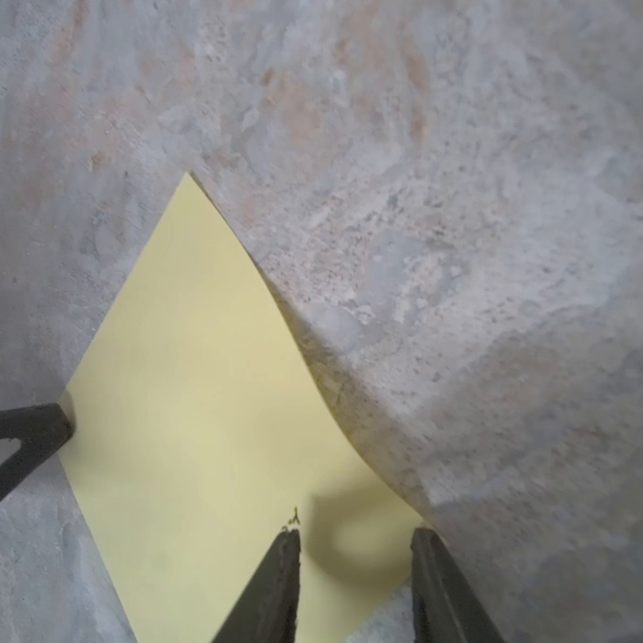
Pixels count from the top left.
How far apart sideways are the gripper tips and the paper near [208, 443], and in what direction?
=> Left: 55 mm.
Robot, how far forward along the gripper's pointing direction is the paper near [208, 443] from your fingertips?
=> 39 mm.
